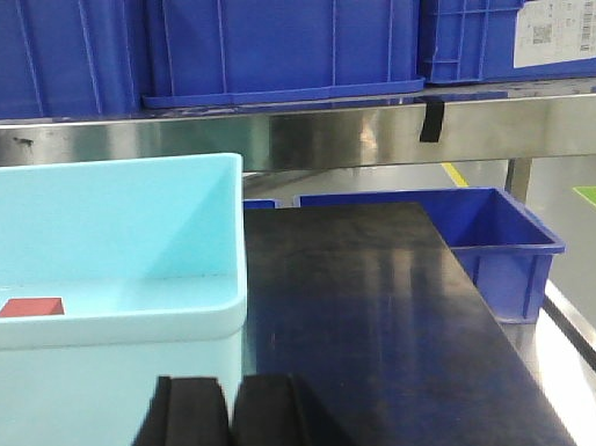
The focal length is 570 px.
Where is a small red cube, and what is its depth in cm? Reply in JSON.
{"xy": [30, 307], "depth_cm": 36.0}
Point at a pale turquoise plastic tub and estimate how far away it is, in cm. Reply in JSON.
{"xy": [55, 393], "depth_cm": 24.2}
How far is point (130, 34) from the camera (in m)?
0.67
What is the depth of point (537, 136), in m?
0.58
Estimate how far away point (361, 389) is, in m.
0.33
